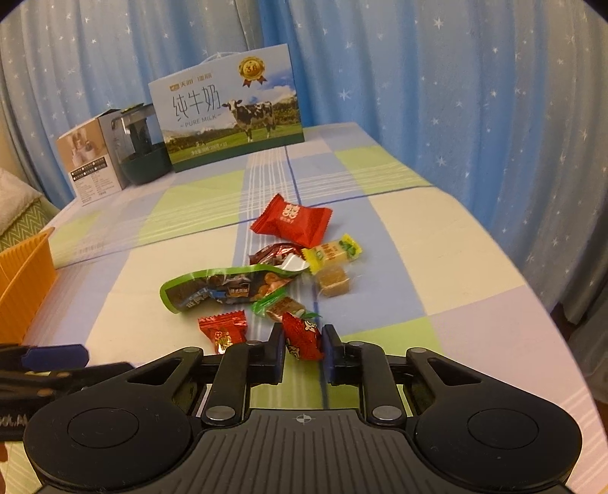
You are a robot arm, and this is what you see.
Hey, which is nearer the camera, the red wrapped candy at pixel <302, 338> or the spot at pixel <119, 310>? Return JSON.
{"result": "red wrapped candy at pixel <302, 338>"}
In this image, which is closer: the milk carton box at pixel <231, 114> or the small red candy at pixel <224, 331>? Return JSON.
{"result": "small red candy"}
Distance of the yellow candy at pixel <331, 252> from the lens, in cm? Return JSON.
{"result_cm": 23.3}
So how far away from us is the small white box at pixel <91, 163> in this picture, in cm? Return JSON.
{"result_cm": 47.7}
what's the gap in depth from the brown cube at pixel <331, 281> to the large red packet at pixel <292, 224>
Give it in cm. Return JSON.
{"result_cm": 5.2}
